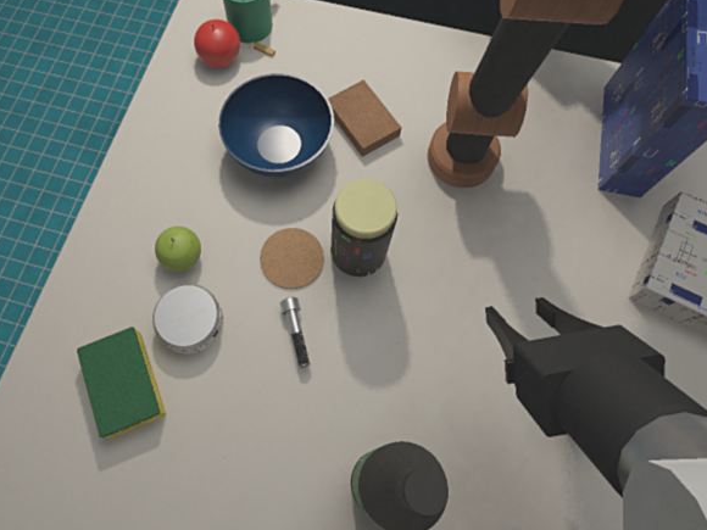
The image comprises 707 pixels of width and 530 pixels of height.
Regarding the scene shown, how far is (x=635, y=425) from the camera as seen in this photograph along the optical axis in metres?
0.36

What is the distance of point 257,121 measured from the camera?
0.84 m

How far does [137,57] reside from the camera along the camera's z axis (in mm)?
1711

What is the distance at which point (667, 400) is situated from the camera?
369 mm

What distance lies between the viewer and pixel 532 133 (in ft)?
2.83

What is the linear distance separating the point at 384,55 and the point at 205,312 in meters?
0.49

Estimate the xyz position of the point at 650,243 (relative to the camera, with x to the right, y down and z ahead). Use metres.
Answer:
(0.392, -0.031, 0.809)

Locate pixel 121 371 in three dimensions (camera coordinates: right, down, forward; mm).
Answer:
(-280, 127, 685)

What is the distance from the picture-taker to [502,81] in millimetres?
606

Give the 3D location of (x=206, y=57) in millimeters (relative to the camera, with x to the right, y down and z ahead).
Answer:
(-218, -307, 836)

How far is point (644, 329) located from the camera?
774 millimetres

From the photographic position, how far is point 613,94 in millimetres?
850

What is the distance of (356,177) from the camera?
825mm
